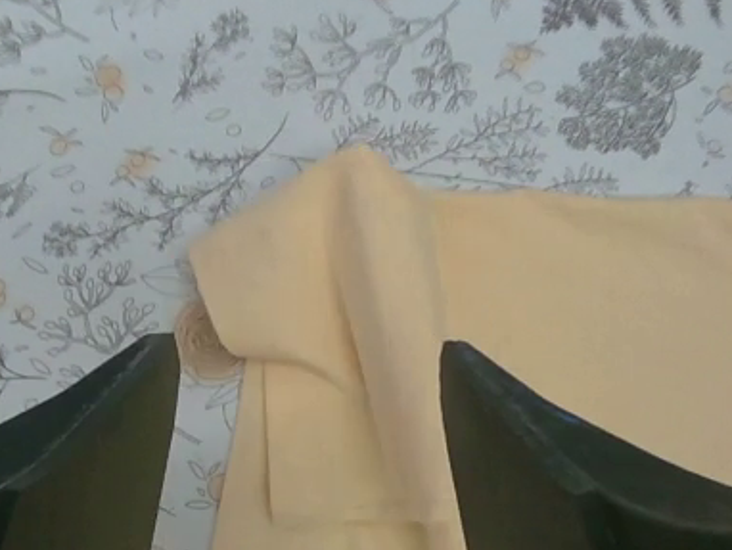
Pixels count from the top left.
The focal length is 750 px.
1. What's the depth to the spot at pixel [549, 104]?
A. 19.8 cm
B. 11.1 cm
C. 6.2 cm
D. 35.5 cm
D
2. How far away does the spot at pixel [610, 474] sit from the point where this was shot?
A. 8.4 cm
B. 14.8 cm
A
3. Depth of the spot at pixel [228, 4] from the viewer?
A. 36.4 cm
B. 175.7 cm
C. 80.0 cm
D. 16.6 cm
A
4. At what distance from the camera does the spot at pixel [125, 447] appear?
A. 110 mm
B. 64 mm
A
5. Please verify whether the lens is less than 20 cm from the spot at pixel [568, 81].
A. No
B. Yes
A
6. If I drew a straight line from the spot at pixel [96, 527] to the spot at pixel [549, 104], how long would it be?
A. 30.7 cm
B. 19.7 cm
A
